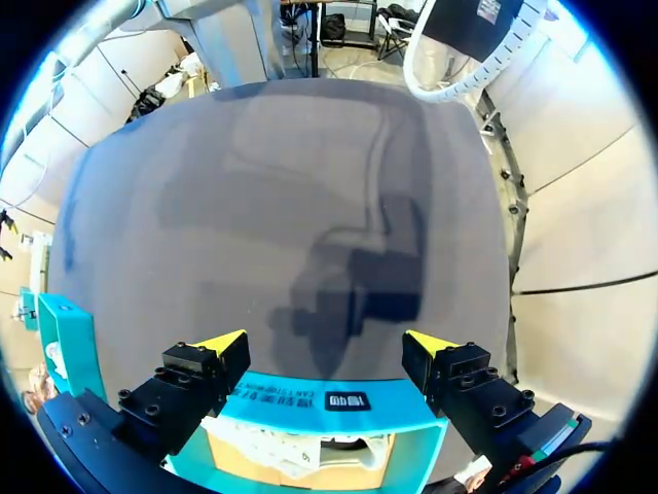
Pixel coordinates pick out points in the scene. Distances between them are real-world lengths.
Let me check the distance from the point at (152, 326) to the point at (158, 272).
11.2 cm
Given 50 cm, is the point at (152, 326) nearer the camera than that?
yes
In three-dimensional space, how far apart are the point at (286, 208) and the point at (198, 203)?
17.6 cm
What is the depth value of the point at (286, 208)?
35.0 cm
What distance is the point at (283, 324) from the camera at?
31.5 cm
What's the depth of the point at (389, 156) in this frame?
37.0 cm
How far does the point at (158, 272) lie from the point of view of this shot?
32.8 cm
